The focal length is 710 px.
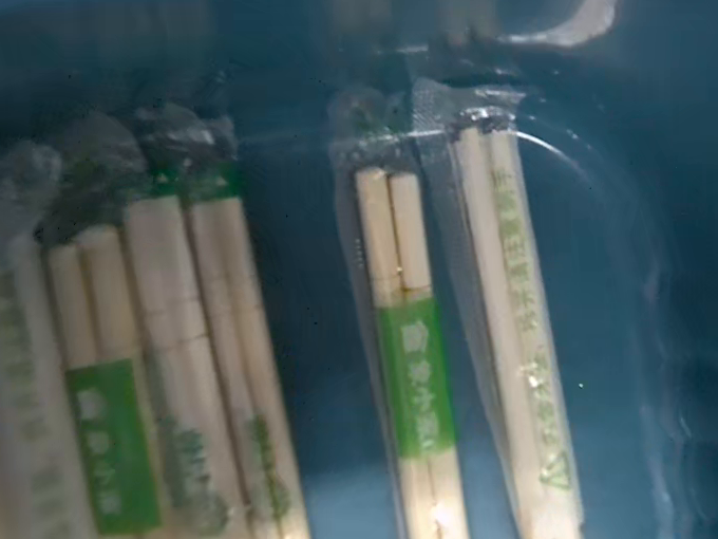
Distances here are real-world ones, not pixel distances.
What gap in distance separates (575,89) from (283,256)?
0.060m

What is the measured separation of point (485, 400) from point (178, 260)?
0.061 metres

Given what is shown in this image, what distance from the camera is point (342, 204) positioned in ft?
0.429

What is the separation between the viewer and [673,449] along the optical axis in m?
0.143

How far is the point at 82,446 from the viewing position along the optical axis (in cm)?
12.2

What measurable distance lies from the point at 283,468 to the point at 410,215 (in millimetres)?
46

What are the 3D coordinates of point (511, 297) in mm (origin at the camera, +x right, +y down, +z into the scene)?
(30, 5, 136)

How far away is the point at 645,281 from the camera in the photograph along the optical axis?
0.138 meters

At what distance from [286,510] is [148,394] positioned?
0.030 m

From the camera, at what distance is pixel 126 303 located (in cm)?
12.1

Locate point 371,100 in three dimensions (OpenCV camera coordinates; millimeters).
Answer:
(3, -29, 127)

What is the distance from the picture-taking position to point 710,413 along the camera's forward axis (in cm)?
14.0

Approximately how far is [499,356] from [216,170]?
0.200 feet

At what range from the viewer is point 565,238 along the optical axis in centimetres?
13.7

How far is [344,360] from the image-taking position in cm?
13.4

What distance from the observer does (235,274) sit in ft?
0.409

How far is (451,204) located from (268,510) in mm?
59

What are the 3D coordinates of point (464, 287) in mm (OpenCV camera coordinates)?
(21, 3, 135)
